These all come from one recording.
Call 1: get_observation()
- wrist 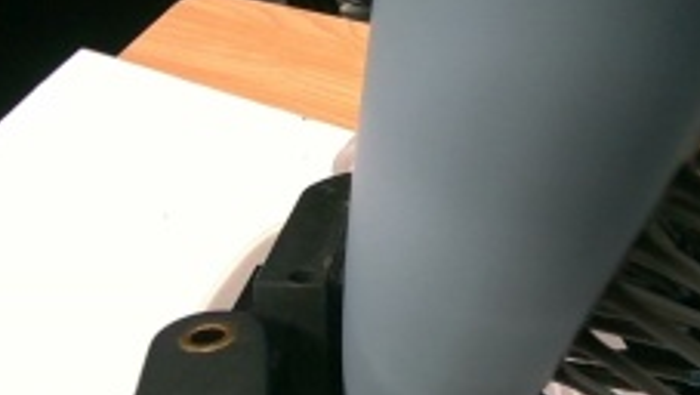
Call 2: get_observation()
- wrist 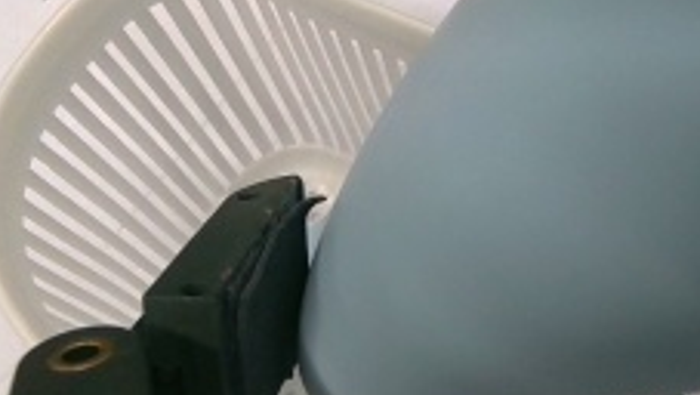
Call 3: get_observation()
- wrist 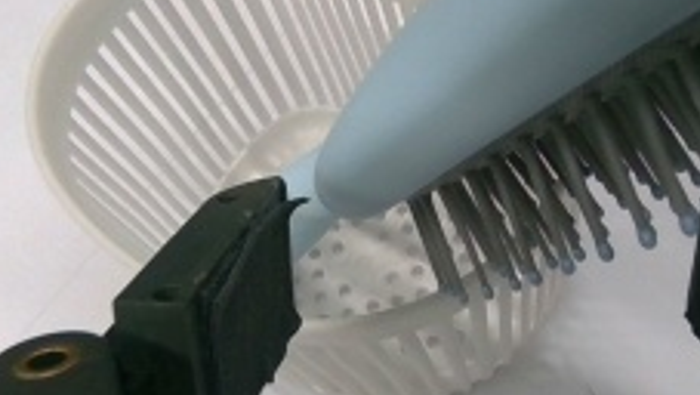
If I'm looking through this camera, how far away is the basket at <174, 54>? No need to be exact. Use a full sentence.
The basket at <174, 54> has a depth from the camera of 215 mm.
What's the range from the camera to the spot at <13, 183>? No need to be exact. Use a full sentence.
In this image, the depth of the spot at <13, 183> is roughly 288 mm.
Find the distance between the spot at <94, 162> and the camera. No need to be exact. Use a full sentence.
Along the camera's viewing axis, the spot at <94, 162> is 185 mm out.
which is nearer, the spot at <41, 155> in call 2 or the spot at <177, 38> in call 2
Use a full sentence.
From the camera's viewpoint, the closer of the spot at <41, 155> in call 2 and the spot at <177, 38> in call 2 is the spot at <41, 155> in call 2.
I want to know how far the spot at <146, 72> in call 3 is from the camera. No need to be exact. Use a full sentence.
The spot at <146, 72> in call 3 is at a depth of 210 mm.
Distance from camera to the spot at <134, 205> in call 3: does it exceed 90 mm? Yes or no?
yes
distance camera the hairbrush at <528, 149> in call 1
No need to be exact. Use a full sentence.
Measured from the camera, the hairbrush at <528, 149> in call 1 is 45 mm away.
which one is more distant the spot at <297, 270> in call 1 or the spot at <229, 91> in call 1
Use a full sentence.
Of the pair the spot at <297, 270> in call 1 and the spot at <229, 91> in call 1, the one farther out is the spot at <229, 91> in call 1.
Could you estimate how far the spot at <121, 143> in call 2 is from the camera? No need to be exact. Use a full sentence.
From the lens, the spot at <121, 143> in call 2 is about 191 mm away.
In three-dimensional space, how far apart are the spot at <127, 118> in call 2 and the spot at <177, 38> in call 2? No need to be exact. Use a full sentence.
The spot at <127, 118> in call 2 and the spot at <177, 38> in call 2 sit about 25 mm from each other.
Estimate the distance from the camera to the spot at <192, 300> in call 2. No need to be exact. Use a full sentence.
The spot at <192, 300> in call 2 has a depth from the camera of 76 mm.
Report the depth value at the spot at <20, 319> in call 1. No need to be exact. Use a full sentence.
The spot at <20, 319> in call 1 appears at a camera distance of 337 mm.
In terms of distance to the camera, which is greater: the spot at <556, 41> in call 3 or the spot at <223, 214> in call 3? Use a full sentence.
When the spot at <556, 41> in call 3 and the spot at <223, 214> in call 3 are compared by camera distance, the farther is the spot at <223, 214> in call 3.
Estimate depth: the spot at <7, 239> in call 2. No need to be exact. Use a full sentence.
The z-distance from the camera to the spot at <7, 239> in call 2 is 143 mm.
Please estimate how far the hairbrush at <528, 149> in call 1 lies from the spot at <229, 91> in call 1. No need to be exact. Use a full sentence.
As the crow flies, the hairbrush at <528, 149> in call 1 to the spot at <229, 91> in call 1 is 405 mm.
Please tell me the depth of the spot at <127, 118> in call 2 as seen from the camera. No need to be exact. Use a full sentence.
Relative to the camera, the spot at <127, 118> in call 2 sits at a depth of 189 mm.
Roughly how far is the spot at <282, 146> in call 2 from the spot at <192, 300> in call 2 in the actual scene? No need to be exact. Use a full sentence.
Going straight from the spot at <282, 146> in call 2 to the spot at <192, 300> in call 2 covers 156 mm.
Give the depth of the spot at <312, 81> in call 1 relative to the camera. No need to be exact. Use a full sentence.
The range from the camera to the spot at <312, 81> in call 1 is 419 mm.
